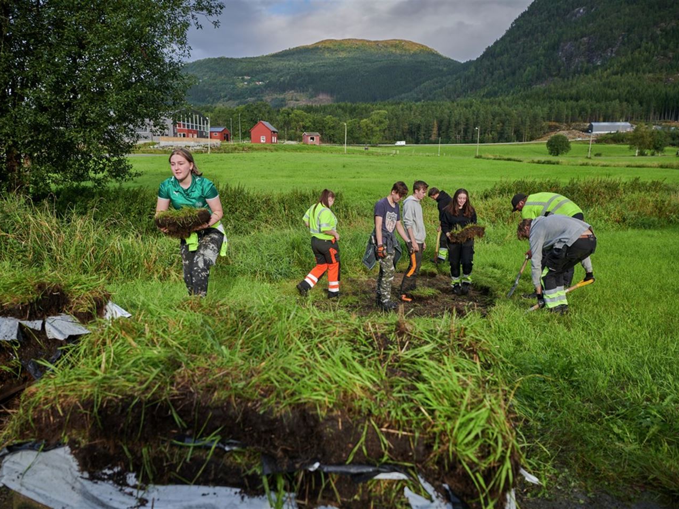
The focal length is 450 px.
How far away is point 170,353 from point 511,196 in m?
17.1

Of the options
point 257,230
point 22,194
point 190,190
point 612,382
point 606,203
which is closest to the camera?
point 612,382

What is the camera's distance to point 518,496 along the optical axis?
118 inches

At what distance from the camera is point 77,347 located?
303 cm

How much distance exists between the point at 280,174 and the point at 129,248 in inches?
939

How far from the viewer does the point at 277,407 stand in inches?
87.2

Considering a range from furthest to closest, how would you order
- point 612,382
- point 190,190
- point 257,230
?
point 257,230 > point 190,190 > point 612,382

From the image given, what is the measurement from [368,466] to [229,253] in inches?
310

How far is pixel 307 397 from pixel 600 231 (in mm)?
15181

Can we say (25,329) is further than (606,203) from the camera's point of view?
No

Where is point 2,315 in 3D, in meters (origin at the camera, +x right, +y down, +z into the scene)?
(-2.79, 0.51, 3.69)

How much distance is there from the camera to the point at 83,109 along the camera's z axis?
35.0 ft

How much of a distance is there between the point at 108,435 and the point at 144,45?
39.4 feet

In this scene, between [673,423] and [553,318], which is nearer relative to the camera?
[673,423]

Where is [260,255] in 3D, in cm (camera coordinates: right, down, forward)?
(-168, 2, 958)

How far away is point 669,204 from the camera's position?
16.7 m

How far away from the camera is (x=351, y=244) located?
36.2ft

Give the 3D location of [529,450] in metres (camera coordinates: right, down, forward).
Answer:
(1.48, 1.53, 3.58)

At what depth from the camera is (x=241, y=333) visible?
2.89 meters

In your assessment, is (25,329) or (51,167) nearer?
(25,329)

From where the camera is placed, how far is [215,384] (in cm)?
233

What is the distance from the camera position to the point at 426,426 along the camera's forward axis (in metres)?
2.21

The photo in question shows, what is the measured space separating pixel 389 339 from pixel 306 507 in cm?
109
